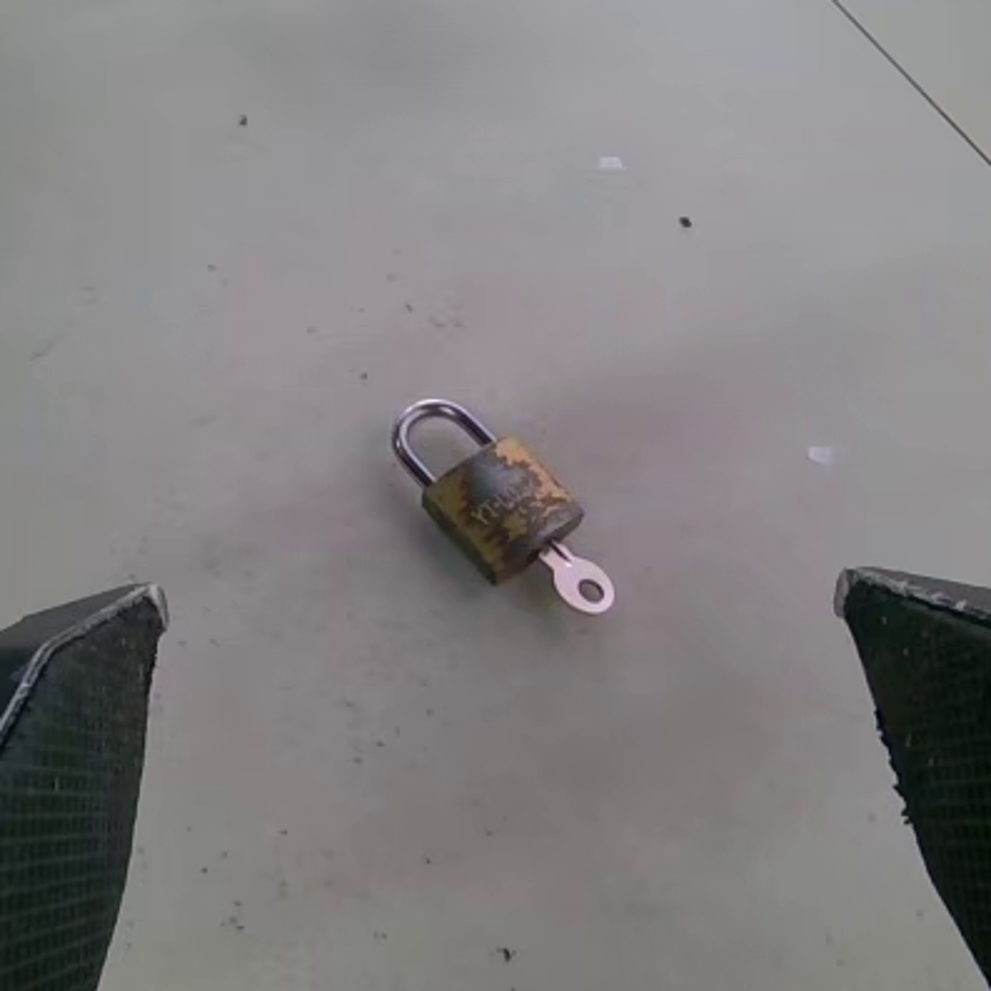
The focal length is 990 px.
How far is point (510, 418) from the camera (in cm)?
21.7
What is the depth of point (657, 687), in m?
0.186
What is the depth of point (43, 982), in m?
0.069
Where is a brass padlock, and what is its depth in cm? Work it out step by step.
Position in the image: (495, 502)
Edge pixels: (410, 405), (598, 613)
Size in pixels = sqrt((598 - 410)**2 + (613 - 405)**2) = 280 px
Physical size ~ 6.1 cm
Depth = focal length * physical size / size in pixels = 990 * 6.1 / 280 = 21.6 cm
